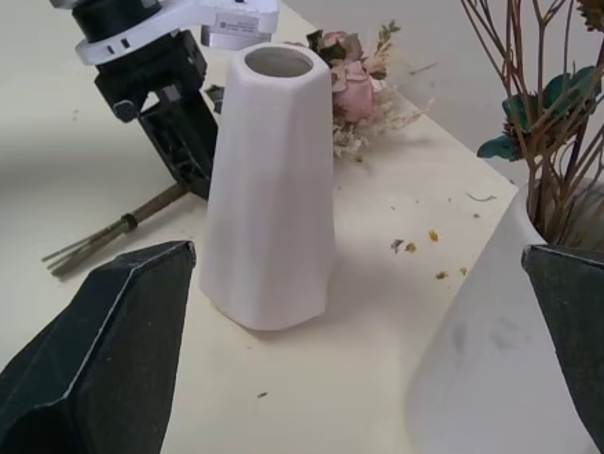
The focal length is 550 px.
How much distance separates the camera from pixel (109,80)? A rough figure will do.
31 centimeters
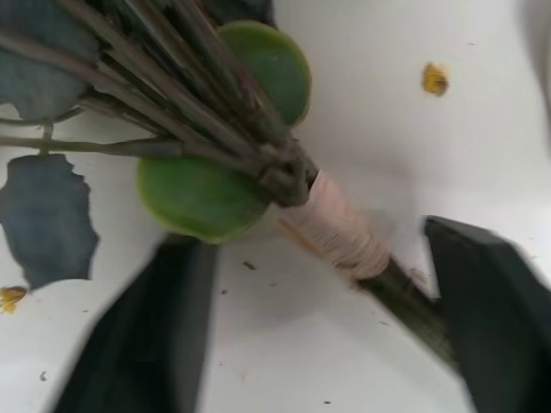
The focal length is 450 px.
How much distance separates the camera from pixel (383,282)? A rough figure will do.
10 centimeters
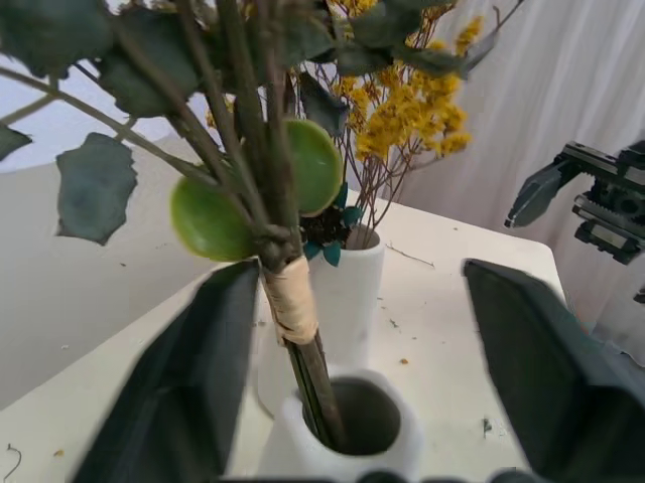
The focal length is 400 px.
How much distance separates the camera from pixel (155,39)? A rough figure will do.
8 centimeters
